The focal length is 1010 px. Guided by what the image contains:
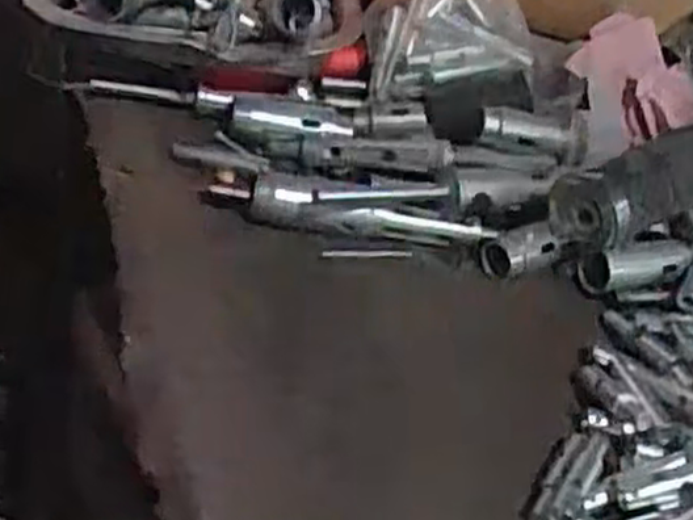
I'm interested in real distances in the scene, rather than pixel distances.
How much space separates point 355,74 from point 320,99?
0.100 feet

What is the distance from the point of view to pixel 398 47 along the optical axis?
1.923ft

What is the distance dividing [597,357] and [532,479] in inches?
3.20

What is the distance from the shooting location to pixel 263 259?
0.496 m

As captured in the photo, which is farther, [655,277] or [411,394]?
[655,277]

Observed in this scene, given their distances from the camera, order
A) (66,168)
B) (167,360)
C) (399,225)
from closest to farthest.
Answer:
(167,360)
(399,225)
(66,168)

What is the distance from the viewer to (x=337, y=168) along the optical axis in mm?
546

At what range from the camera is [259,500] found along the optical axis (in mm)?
392

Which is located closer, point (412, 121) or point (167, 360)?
point (167, 360)

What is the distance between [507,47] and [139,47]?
213 mm

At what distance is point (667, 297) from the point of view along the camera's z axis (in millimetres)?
521

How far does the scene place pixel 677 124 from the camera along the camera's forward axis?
0.571 metres

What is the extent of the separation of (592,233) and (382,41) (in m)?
0.174

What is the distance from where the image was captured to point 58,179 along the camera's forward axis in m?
1.402

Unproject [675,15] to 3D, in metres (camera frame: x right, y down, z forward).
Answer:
(0.210, -0.156, 0.631)

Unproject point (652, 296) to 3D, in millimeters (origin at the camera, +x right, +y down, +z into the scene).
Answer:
(159, 19, 521)

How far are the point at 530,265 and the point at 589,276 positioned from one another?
1.23 inches

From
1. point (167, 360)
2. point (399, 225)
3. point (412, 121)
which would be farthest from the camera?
point (412, 121)

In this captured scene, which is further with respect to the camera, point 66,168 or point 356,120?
point 66,168

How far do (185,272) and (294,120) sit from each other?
4.83 inches

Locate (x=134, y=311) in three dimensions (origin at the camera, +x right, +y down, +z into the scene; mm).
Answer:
(-94, 23, 458)

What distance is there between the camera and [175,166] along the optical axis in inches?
21.25

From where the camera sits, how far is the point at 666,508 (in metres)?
0.397
